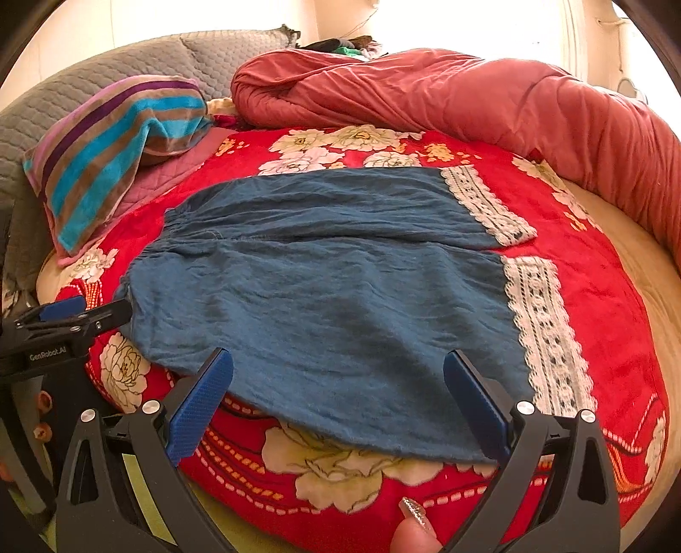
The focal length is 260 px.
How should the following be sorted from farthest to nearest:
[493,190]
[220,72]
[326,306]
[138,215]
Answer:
[220,72]
[138,215]
[493,190]
[326,306]

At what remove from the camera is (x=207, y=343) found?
0.589 feet

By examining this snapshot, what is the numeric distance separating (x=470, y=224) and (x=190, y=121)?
2.460 ft

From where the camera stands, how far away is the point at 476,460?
115mm

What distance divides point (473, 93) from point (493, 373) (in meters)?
0.609

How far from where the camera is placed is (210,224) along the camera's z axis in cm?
31.9

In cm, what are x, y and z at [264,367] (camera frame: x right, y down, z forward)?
(-5.1, 6.0, 16.9)

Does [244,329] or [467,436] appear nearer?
[467,436]

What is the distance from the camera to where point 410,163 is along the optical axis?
41.6 centimetres

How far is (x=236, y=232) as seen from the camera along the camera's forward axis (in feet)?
0.985

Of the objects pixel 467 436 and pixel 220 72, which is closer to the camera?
pixel 467 436

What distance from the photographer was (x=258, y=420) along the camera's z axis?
155mm

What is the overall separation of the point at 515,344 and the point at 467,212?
0.701ft

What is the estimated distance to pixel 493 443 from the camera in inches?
2.43

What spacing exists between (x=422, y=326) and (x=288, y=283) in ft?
0.395

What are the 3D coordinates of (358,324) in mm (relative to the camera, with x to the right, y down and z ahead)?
(15, 32, 190)

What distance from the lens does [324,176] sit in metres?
0.380
